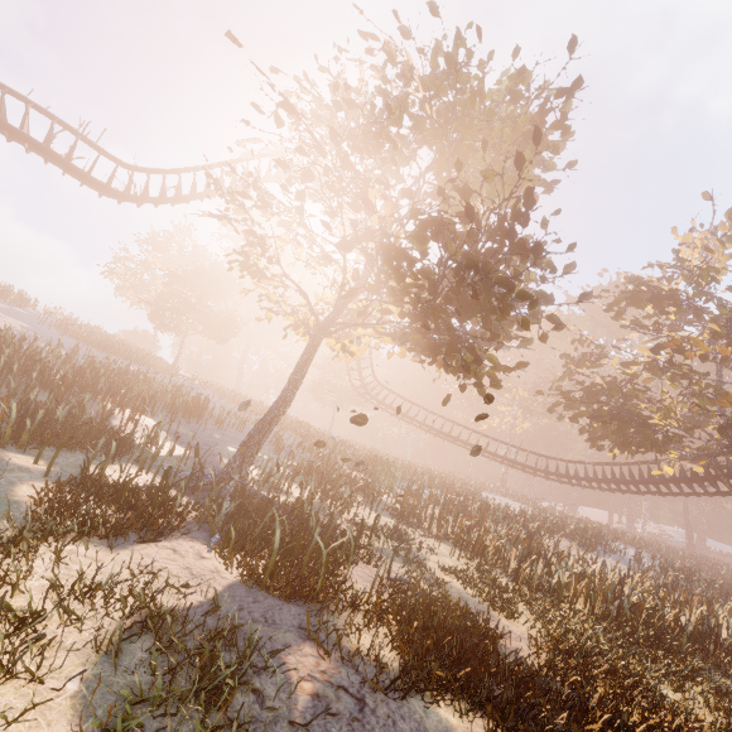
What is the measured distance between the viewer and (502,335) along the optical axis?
45.3 ft

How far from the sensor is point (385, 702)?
196 inches

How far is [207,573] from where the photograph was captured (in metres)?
6.59

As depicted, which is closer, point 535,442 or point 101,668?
point 101,668

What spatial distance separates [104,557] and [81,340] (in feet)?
107

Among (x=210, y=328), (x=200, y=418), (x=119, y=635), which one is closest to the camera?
(x=119, y=635)

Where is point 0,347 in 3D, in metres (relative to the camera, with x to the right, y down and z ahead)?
(-13.50, -0.69, 14.71)

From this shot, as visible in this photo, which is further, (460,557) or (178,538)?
(460,557)

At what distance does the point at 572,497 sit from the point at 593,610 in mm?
60458

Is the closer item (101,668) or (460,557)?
(101,668)

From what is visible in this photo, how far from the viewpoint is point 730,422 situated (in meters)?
18.0

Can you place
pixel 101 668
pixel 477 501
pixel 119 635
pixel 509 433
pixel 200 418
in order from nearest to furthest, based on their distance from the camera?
1. pixel 101 668
2. pixel 119 635
3. pixel 200 418
4. pixel 477 501
5. pixel 509 433

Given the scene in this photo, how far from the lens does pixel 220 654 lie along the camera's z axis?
4561mm

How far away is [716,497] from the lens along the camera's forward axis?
261 ft

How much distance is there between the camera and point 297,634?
5778 millimetres

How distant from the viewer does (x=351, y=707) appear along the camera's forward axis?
15.3ft

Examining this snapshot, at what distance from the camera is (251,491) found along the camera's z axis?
1104 centimetres

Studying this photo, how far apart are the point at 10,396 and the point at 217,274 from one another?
103ft

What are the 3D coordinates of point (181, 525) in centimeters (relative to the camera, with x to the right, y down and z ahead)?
(-359, 309, 780)

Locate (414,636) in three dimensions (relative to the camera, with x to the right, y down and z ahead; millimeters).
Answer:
(776, 4331, 6499)

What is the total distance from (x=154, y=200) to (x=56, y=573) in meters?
19.9

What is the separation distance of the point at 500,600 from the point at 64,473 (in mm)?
10643

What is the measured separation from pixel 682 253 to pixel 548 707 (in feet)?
90.2
